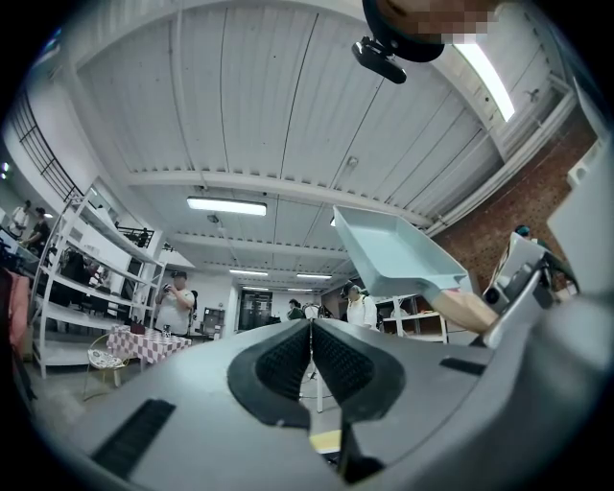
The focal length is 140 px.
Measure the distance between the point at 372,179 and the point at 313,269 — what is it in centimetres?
403.7

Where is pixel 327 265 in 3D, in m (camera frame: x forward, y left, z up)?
(5.164, -0.662, -0.647)

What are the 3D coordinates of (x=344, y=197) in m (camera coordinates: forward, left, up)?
(2.110, -0.544, 0.771)

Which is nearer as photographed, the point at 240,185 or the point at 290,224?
the point at 240,185

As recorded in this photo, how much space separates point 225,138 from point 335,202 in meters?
1.715

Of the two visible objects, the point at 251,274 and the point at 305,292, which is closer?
the point at 251,274

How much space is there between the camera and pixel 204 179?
1.622 metres

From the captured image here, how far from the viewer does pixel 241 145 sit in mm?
1444

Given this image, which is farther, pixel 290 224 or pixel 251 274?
pixel 251 274

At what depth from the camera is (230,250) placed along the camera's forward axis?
3.975 m

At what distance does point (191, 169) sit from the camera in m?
1.619

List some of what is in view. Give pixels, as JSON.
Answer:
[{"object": "pan", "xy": [393, 254]}]

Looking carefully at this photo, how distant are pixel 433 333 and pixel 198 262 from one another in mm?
7134

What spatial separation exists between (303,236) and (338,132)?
2.350m

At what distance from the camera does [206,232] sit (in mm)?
3146

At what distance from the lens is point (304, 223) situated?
2.959 m

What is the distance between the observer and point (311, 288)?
18.220 ft

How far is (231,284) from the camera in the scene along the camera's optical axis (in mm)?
4953
